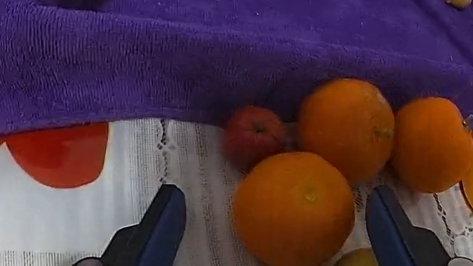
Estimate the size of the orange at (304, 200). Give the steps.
Real size ≈ 3.8 cm
Endpoints: (253, 255), (335, 168)
Size in the image = sqrt((335 - 253)^2 + (255 - 168)^2) = 120 px
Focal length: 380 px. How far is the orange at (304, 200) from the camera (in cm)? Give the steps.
Distance from the camera = focal length * real size / size in the image = 380 * 3.8 / 120 = 12.0 cm
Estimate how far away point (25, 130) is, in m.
0.11
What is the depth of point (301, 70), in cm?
14.1
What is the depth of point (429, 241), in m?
0.08
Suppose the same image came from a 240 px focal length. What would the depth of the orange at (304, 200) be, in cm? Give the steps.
Distance from the camera = focal length * real size / size in the image = 240 * 3.8 / 120 = 7.6 cm
